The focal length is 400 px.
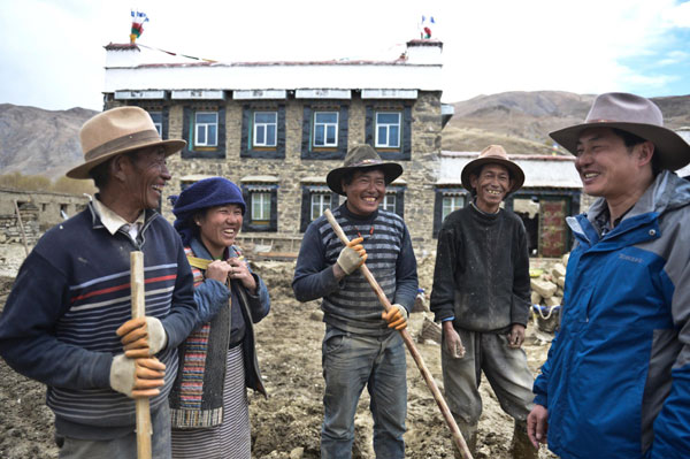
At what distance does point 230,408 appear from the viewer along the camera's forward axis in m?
2.44

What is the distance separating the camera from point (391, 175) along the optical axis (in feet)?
11.2

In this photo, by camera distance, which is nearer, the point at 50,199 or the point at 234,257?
the point at 234,257

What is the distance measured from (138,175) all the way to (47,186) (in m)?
44.5

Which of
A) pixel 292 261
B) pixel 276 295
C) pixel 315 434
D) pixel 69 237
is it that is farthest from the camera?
pixel 292 261

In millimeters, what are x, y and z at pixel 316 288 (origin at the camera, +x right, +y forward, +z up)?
(-201, 2879, -419)

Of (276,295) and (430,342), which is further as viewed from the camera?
(276,295)

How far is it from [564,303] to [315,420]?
9.48 ft

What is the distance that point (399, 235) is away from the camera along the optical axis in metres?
3.24

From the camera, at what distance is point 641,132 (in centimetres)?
182

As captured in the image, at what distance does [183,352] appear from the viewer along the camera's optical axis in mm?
2275

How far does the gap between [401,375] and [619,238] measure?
1.82m

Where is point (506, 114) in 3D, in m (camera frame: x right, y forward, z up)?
(31.98, 79.69, 22.76)

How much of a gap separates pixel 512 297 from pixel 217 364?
7.67 ft

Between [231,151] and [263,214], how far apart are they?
3.10m

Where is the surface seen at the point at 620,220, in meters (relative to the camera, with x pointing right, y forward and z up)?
(1.32, 1.93, 0.04)

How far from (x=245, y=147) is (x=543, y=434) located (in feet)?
55.3

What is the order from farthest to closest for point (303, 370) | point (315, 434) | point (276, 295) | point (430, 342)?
point (276, 295) → point (430, 342) → point (303, 370) → point (315, 434)

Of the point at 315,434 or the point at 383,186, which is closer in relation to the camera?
the point at 383,186

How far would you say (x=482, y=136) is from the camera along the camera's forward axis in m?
52.6

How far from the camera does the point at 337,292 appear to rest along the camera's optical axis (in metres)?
3.04

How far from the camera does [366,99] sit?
16.9m

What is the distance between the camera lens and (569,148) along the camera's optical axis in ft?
7.71
